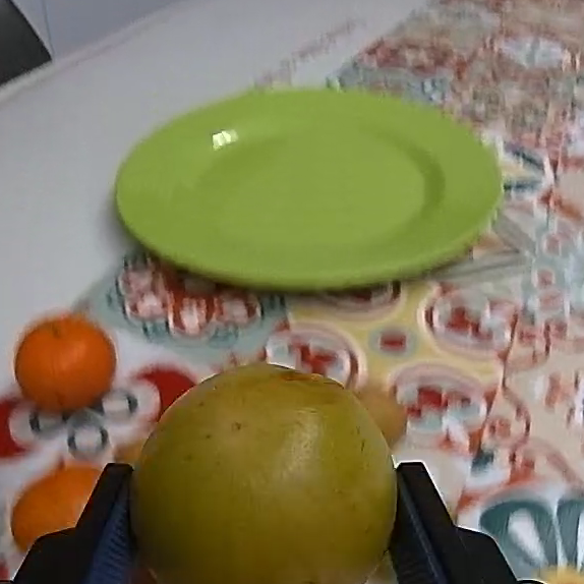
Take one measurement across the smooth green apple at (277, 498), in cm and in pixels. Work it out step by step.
Physical span ≈ 4.3 cm
Edge pixels: (133, 493), (396, 503)
Span in the image = √((396 - 133)² + (503 - 493)²) = 263 px
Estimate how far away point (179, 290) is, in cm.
30.4
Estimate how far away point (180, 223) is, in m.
0.325
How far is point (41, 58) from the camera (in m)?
0.623
